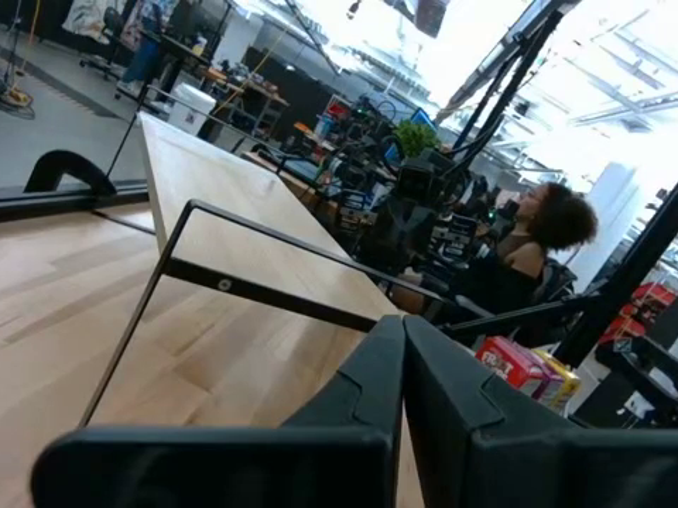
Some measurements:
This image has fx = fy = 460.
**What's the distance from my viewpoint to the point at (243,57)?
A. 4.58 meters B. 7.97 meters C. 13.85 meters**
A

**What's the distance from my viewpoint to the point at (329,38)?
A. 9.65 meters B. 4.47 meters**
B

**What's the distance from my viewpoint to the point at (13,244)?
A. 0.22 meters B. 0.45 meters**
B

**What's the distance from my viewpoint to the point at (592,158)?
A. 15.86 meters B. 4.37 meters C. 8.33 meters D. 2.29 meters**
B

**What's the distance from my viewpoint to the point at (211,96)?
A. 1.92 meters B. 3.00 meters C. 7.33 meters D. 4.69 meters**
D

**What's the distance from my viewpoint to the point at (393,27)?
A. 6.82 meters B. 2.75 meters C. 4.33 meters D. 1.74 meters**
C

